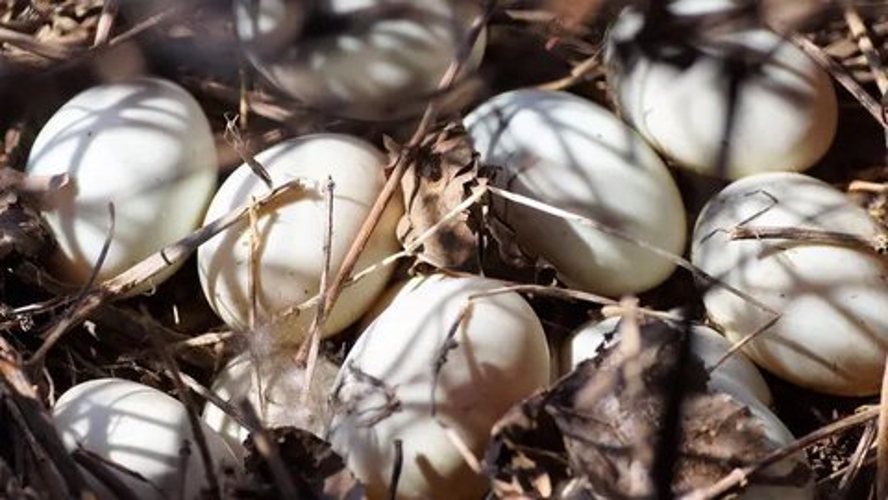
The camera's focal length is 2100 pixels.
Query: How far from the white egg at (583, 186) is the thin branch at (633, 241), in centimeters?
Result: 1.7 centimeters.
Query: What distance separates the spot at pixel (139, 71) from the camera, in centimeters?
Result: 52.2 centimeters.
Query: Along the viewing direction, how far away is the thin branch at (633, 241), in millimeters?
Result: 469 millimeters.
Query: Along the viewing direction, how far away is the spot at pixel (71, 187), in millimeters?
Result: 487 millimeters.
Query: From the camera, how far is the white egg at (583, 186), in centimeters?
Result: 47.4 centimeters.
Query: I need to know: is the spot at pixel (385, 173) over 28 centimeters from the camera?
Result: Yep.
